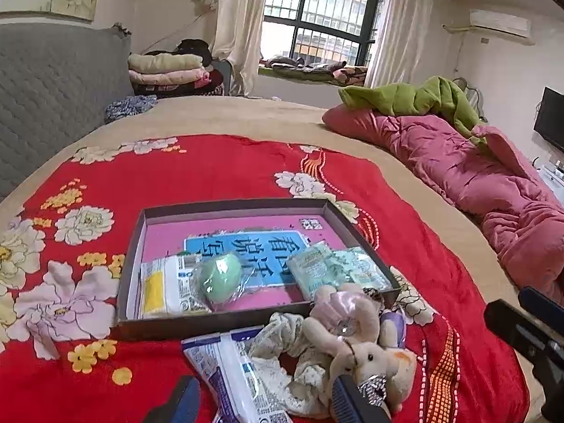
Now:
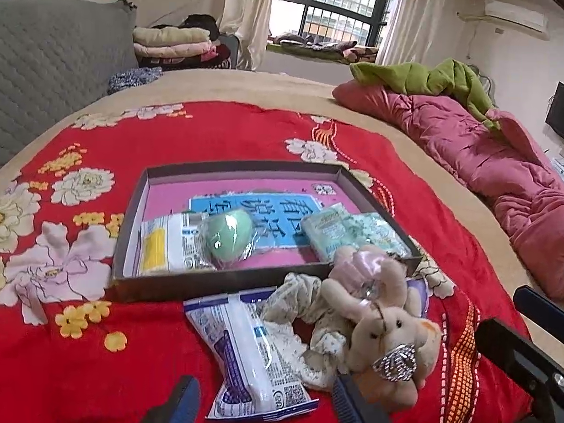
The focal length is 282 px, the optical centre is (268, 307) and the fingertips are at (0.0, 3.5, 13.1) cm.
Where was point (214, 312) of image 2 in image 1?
[208, 350]
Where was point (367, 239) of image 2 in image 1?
[347, 277]
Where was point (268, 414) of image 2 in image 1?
out of view
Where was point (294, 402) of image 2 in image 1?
out of view
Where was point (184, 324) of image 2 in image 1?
[182, 360]
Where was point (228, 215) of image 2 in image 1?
[218, 260]
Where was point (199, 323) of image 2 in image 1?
[195, 359]
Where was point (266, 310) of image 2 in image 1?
[253, 348]
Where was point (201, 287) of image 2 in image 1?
[196, 328]
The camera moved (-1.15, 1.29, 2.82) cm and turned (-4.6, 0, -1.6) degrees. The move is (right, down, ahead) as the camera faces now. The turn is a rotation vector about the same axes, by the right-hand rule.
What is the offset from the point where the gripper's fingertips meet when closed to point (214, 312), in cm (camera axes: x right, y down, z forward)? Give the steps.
In image 1: (208, 350)
Lens distortion: too large to triangulate
Estimated depth ~ 21.0 cm
Right of the camera = (x - centre x) * depth / focal length = (214 - 268) * 21.0 / 282 = -4.0 cm
Down from the camera = (y - centre y) * depth / focal length = (312 - 307) * 21.0 / 282 = 0.4 cm
From the fingertips = (right, down, depth) - fingertips = (-4.0, 0.4, 21.0) - (0.0, 3.5, 13.1) = (-4.0, -3.1, 7.9) cm
Between the fingers? no
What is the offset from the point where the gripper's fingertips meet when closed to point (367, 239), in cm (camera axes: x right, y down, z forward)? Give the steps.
In image 1: (347, 277)
Lens distortion: too large to triangulate
Estimated depth ~ 25.6 cm
Right of the camera ~ 9.7 cm
Down from the camera ~ -6.6 cm
From the fingertips = (right, down, depth) - fingertips = (9.7, -6.6, 25.6) - (0.0, 3.5, 13.1) = (9.7, -10.1, 12.5) cm
Between the fingers? no
